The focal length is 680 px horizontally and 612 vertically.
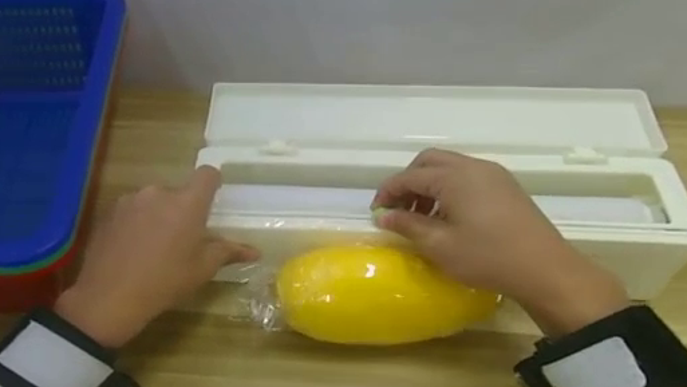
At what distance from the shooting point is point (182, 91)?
66.8 centimetres

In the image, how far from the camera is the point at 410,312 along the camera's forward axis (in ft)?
1.51

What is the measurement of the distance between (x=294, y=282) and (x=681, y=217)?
0.27 meters

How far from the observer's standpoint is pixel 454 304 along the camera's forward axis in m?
0.47

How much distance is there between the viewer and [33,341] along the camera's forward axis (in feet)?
1.13

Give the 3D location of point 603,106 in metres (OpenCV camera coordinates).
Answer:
(0.193, -0.069, 0.577)

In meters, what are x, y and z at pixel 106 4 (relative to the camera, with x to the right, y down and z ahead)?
(-0.200, -0.176, 0.584)

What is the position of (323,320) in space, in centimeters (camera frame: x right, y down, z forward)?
(-1.3, 9.2, 44.4)

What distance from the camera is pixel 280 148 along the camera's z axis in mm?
521

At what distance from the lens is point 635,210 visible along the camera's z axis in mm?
521

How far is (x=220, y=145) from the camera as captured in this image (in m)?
0.52

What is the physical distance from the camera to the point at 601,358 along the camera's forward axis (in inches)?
14.27

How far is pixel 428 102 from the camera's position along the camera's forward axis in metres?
0.56

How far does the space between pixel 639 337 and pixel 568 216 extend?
15.5 centimetres
